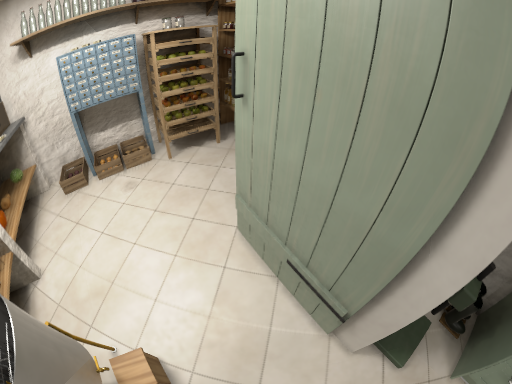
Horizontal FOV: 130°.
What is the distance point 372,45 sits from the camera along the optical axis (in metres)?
0.38

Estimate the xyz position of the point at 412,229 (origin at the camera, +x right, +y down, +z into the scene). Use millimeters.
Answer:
(387, 93, 461)

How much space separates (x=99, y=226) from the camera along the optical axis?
4.879ft

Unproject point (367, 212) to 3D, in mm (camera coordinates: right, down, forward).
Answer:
(310, 57, 575)

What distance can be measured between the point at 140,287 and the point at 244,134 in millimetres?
1080

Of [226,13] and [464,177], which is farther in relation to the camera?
[226,13]

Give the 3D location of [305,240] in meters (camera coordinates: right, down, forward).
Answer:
(0.201, 0.197, 0.890)

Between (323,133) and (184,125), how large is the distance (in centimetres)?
207.0

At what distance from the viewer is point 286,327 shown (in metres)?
1.06

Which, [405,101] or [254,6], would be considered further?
[254,6]

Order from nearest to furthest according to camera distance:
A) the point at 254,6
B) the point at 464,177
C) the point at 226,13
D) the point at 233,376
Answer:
the point at 464,177 → the point at 254,6 → the point at 233,376 → the point at 226,13

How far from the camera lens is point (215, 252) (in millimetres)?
1411

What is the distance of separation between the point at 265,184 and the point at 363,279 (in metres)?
0.57

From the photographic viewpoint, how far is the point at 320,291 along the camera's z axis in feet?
2.91

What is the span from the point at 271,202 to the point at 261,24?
0.73 metres

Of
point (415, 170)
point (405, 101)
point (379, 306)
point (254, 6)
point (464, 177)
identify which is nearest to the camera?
point (464, 177)

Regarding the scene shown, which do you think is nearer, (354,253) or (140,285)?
(354,253)

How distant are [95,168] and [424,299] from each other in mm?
2525

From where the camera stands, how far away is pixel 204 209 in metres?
1.69

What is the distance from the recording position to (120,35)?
4.984ft

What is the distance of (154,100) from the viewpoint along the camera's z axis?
2.13 metres

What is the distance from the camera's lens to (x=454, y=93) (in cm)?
27.5

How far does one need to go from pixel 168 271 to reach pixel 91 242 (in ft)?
2.34
